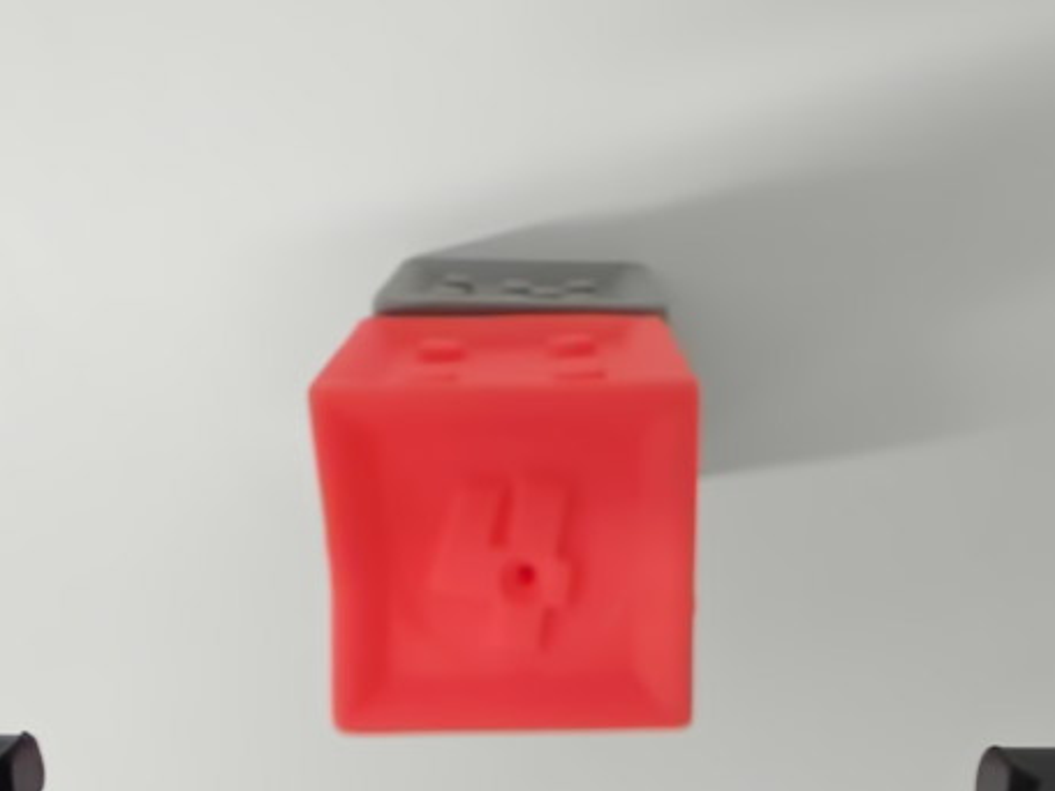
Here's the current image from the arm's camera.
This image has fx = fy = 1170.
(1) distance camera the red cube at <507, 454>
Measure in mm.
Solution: 162
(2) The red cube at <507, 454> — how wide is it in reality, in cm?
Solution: 5.1
